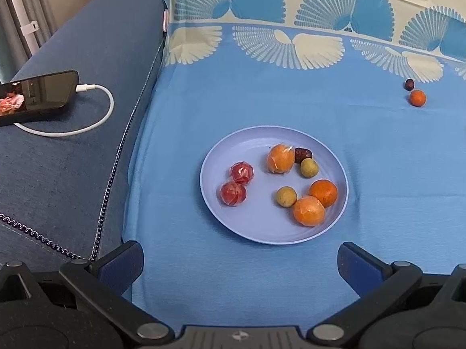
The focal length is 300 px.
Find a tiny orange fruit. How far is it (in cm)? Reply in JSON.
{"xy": [321, 188], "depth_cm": 37.0}
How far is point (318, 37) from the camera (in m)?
0.67
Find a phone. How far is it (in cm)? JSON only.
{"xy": [40, 96], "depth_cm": 26.9}
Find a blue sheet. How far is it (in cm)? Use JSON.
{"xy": [432, 172], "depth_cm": 42.6}
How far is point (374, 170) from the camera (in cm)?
42.6
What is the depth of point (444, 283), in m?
0.07
